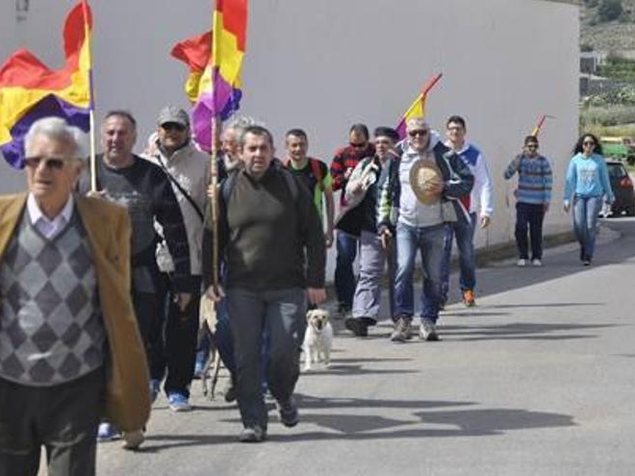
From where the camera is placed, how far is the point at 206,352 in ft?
33.8

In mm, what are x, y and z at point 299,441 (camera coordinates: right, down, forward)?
(-99, 1136, 8493)

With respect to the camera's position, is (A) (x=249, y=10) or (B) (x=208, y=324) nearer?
(B) (x=208, y=324)

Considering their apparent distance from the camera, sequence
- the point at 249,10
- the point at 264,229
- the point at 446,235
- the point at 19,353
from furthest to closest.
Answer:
the point at 249,10 → the point at 446,235 → the point at 264,229 → the point at 19,353

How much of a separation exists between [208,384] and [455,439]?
7.85 ft

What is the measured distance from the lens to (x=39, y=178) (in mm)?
5282

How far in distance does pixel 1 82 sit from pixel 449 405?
356 centimetres

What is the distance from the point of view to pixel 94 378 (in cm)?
543

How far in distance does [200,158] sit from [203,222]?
455 millimetres

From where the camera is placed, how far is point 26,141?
5368 mm

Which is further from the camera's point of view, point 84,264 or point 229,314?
point 229,314

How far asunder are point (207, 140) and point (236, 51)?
0.97m

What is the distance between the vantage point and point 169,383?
30.7 feet

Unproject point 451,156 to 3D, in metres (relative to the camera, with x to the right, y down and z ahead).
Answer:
(1.08, -0.66, 12.24)

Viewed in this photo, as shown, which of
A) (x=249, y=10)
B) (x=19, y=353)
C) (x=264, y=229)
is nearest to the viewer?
(x=19, y=353)

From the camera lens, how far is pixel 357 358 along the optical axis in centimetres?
1169

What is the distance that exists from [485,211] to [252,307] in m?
6.06

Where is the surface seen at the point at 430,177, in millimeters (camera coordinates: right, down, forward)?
(889, -477, 11996)

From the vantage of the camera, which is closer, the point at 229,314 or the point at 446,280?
the point at 229,314

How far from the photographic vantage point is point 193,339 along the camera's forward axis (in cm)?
914

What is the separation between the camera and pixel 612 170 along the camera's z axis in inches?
1312

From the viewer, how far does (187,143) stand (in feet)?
29.9

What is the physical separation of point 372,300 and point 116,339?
7608 millimetres
